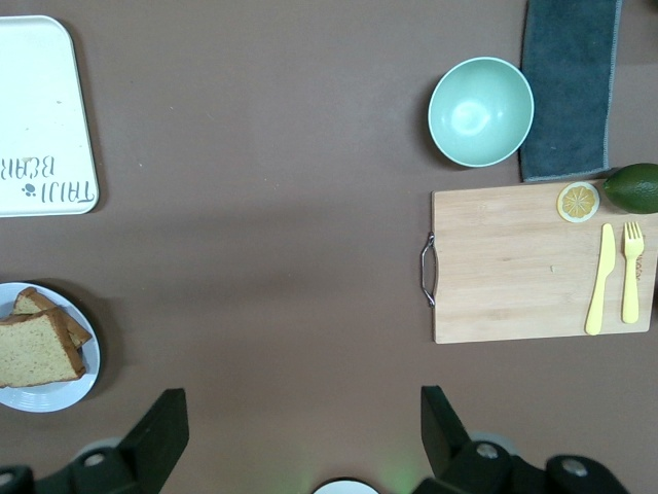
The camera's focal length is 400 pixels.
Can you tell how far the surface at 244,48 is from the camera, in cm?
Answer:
~53.7 centimetres
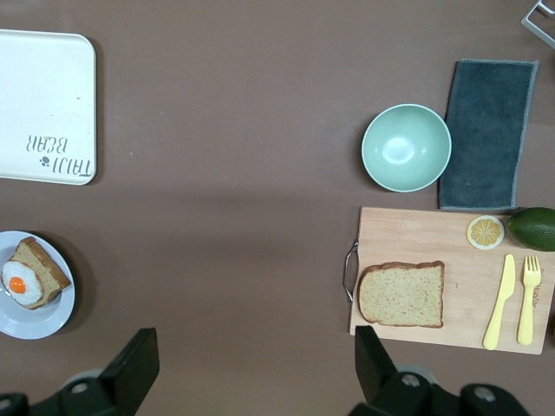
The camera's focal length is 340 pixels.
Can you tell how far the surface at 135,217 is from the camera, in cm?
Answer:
~63.1 centimetres
